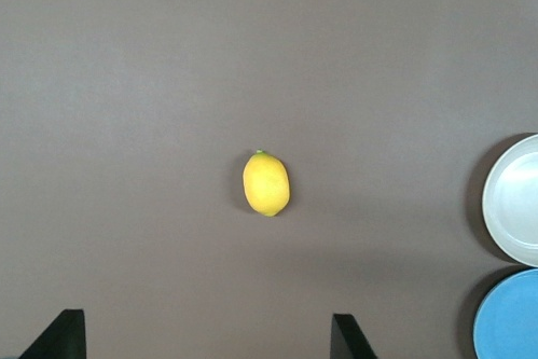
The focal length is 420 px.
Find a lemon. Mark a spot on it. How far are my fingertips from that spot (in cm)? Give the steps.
Where the fingertips would meet: at (208, 334), depth ≈ 16.4 cm
Lemon: at (266, 181), depth ≈ 56.3 cm
Ahead = object depth - fingertip depth = 56.3 - 16.4 = 39.9 cm
Right of the fingertips ≈ 5.3 cm
Down from the fingertips ≈ -5.5 cm
Total distance = sqrt(ahead^2 + right^2 + down^2) = sqrt(39.9^2 + 5.3^2 + (-5.5)^2) = 40.6 cm
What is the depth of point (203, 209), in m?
0.62
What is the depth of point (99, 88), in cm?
61.1
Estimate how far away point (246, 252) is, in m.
0.63
